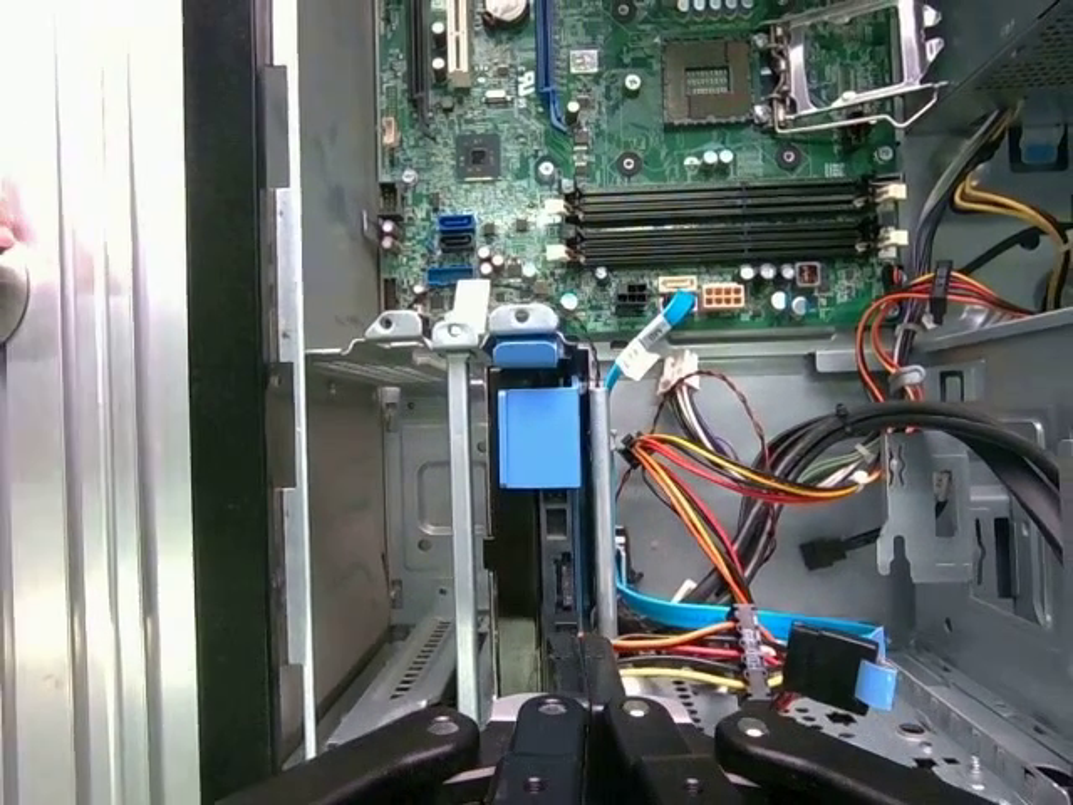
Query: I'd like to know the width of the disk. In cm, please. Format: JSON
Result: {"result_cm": 2.1}
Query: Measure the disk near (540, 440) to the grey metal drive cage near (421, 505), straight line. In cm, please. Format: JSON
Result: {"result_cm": 17.2}
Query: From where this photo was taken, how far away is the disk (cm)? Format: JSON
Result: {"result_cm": 17.4}
